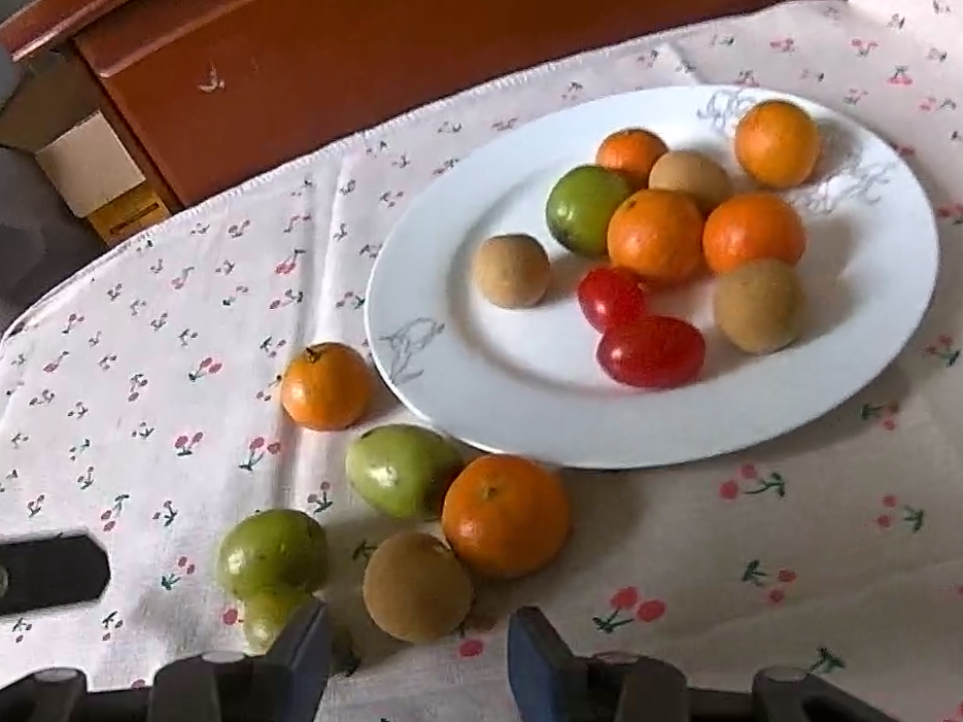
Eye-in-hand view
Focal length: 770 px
- Suppose the white plate at (815, 390) gets bumped rightward in the photo. Does that move it toward the centre?
- no
- If the white plate at (815, 390) is the target, which direction of camera turn would correct the aim, right or left?
- right
